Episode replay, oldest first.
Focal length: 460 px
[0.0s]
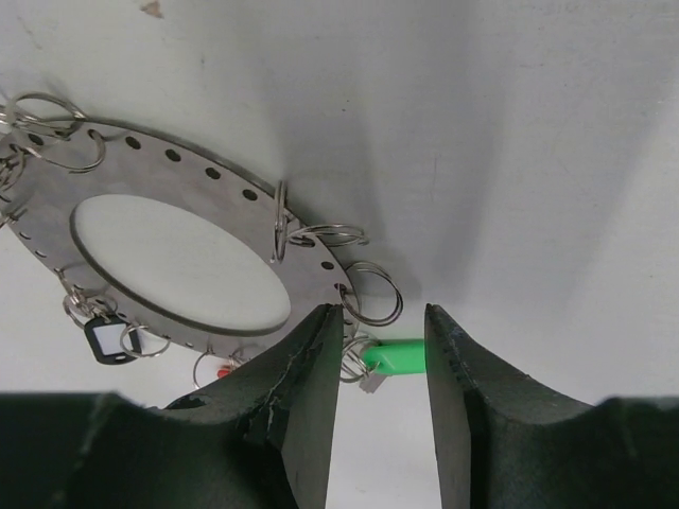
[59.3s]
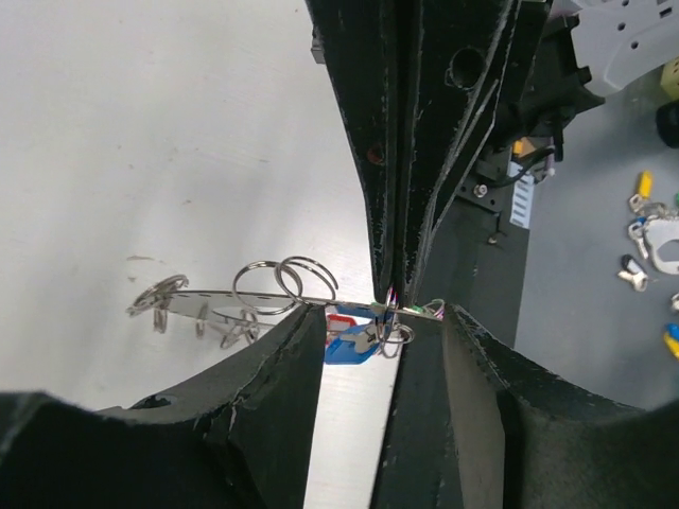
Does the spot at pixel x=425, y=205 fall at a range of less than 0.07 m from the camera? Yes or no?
No.
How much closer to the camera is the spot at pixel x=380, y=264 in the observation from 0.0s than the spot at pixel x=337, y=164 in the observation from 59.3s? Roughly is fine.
0.29 m.
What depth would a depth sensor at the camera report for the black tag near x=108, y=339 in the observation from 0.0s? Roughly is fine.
0.24 m.
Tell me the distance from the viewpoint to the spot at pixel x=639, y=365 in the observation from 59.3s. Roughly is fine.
0.55 m.
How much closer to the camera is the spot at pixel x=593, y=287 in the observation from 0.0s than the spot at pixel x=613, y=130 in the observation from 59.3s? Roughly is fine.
0.47 m.
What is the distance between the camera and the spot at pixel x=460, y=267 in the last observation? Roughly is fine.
0.47 m.
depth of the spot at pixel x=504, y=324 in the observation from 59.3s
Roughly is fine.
0.48 m.
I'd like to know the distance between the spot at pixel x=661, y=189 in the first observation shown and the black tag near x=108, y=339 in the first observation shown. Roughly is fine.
0.25 m.
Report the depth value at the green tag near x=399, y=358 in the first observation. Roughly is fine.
0.19 m.
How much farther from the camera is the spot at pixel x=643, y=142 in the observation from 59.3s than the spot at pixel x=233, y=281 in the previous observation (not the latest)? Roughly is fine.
0.44 m.
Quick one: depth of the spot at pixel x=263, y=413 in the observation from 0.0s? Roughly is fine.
0.07 m.
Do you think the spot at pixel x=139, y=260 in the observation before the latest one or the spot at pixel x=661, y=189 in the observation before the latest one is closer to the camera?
The spot at pixel x=661, y=189 in the observation before the latest one.
